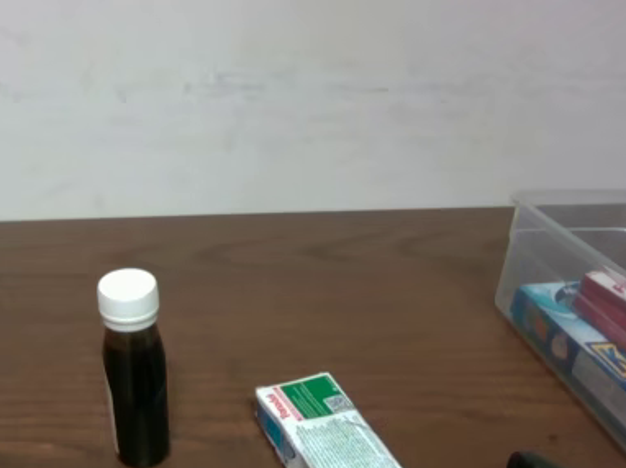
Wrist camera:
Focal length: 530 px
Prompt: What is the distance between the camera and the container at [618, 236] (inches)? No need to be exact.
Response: 17 in

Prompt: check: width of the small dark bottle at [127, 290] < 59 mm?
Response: Yes

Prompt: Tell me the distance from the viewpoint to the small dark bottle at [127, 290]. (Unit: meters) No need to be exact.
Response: 0.26 m

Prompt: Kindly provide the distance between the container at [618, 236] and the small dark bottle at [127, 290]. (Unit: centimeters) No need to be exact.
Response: 40 cm

